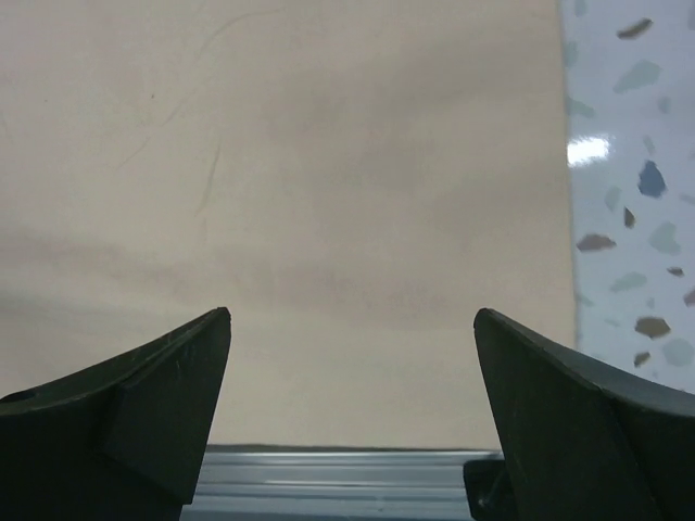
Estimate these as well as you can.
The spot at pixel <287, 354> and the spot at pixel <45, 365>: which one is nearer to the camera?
spot at pixel <287, 354>
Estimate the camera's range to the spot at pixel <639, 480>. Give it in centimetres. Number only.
6.5
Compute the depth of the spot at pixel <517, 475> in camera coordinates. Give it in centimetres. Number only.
11.2
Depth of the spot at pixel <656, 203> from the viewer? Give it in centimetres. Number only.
23.4
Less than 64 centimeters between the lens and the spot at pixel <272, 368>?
Yes
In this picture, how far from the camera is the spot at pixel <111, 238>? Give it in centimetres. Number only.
31.5
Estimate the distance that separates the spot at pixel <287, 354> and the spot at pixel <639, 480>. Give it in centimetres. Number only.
29.3
